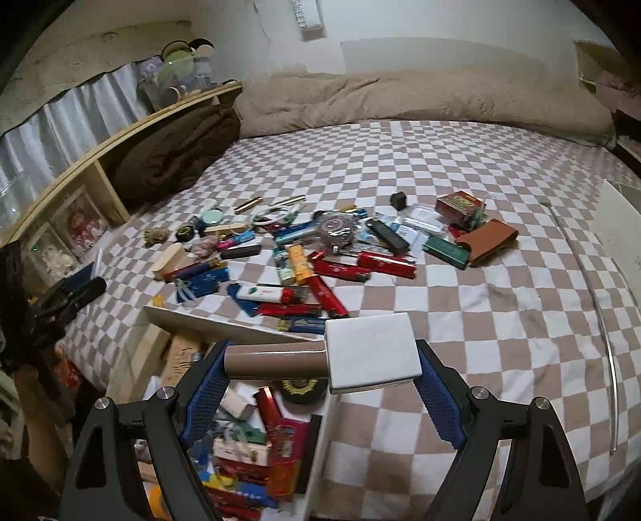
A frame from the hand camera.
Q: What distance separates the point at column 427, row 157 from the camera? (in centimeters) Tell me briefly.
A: Along the camera's viewing axis, the point at column 427, row 157 is 54.3 cm out.
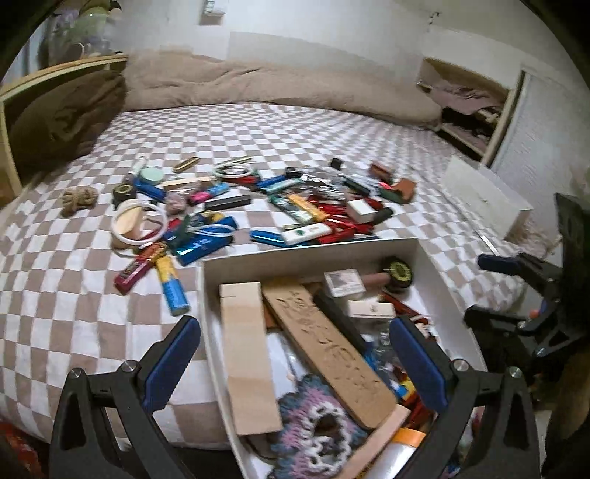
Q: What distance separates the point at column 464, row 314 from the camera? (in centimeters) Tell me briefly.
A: Along the camera's viewing axis, the point at column 464, row 314 is 12.7 cm out.
